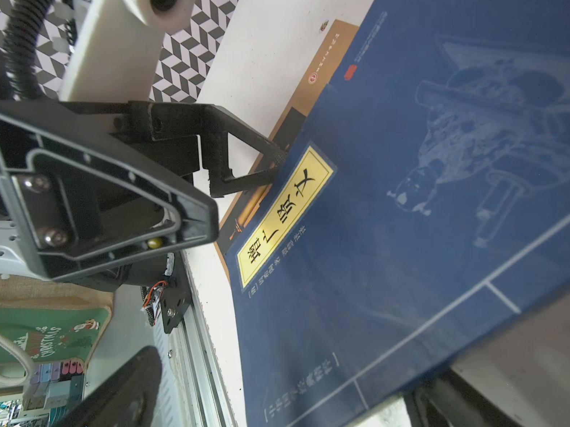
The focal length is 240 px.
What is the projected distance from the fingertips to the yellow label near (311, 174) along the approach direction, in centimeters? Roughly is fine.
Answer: 7 cm
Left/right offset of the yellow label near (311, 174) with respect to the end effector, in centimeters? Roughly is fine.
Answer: 3 cm right
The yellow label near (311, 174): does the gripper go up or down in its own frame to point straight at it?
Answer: up
